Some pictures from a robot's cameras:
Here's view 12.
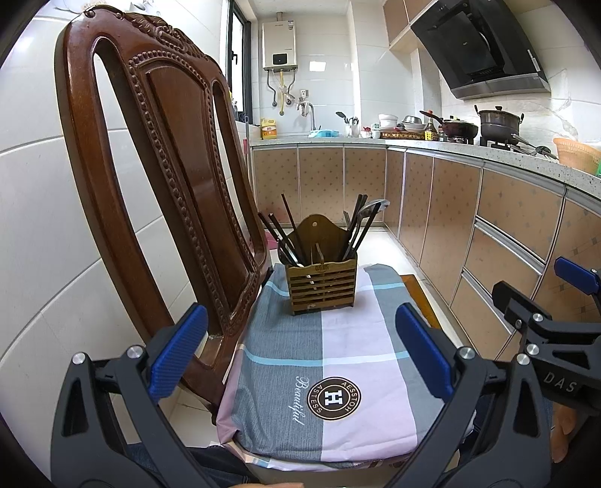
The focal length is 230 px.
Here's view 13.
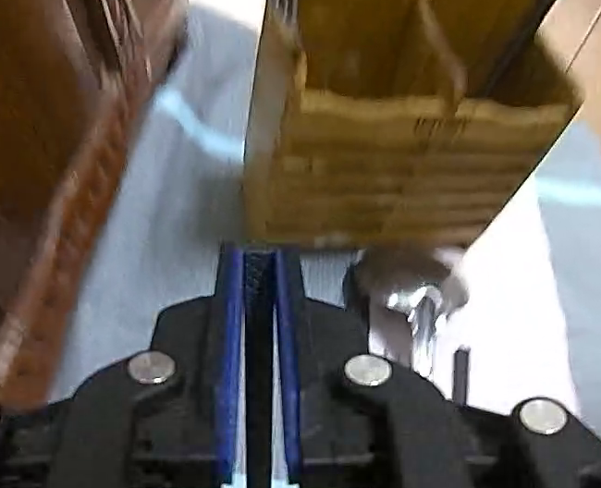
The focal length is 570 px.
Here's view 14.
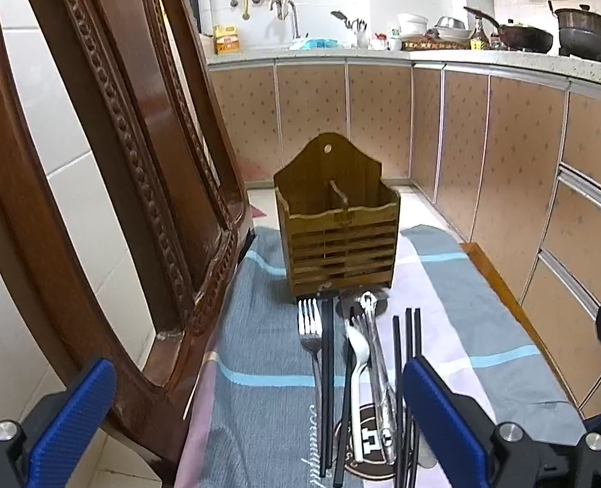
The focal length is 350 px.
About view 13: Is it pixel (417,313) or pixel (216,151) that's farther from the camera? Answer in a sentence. Comparing how far pixel (417,313) and pixel (216,151) are from the camera, the farther is pixel (216,151).
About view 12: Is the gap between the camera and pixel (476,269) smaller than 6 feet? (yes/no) yes
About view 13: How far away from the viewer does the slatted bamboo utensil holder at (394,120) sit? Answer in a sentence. The z-distance from the camera to the slatted bamboo utensil holder at (394,120) is 0.8 feet.
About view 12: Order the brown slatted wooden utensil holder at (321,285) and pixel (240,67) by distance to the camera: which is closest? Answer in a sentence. Between pixel (240,67) and the brown slatted wooden utensil holder at (321,285), the nearer to the camera turns out to be the brown slatted wooden utensil holder at (321,285).
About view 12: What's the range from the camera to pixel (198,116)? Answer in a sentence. The distance from the camera to pixel (198,116) is 1.1 feet.
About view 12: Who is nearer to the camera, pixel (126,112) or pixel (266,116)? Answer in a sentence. Between pixel (126,112) and pixel (266,116), the one more in the foreground is pixel (126,112).
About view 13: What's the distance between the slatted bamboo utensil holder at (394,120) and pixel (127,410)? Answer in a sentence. The estimated distance from pixel (127,410) to the slatted bamboo utensil holder at (394,120) is 0.6 feet.
